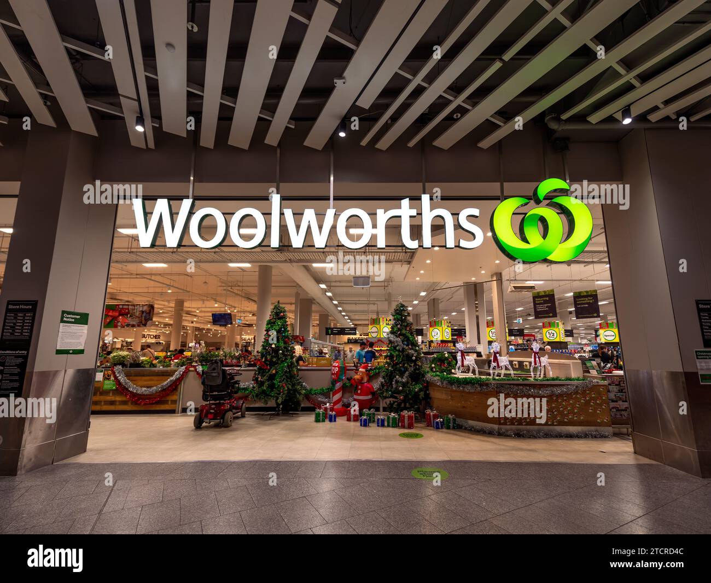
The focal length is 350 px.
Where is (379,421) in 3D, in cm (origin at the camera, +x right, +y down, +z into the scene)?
(47, 258, 689)

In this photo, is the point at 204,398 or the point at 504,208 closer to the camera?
the point at 504,208

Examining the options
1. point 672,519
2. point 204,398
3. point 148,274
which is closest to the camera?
point 672,519

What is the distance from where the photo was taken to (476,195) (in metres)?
5.49

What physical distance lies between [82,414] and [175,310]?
18782mm

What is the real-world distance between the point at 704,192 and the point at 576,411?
149 inches

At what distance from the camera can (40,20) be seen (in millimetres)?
3070

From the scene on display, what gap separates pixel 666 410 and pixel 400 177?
182 inches

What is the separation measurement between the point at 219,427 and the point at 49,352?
10.8 feet

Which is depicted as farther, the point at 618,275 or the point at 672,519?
the point at 618,275

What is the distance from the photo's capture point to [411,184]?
5211 mm

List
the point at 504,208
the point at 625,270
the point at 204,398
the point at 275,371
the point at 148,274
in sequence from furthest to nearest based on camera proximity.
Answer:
the point at 148,274 > the point at 275,371 > the point at 204,398 > the point at 625,270 > the point at 504,208

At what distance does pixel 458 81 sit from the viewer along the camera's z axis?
4480 mm

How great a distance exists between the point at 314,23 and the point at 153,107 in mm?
3059

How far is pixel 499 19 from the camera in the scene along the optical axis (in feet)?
9.92

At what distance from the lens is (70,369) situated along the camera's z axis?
15.1 ft

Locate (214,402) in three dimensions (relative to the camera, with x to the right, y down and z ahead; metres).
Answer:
(-2.82, 2.22, 6.91)

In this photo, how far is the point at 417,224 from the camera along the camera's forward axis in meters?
7.44

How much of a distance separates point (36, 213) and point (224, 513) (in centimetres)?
446

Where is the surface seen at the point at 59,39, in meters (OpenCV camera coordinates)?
(-2.80, -2.38, 3.27)

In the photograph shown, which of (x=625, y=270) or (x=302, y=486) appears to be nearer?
(x=302, y=486)

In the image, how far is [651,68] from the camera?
13.0ft

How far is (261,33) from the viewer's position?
3.19 meters
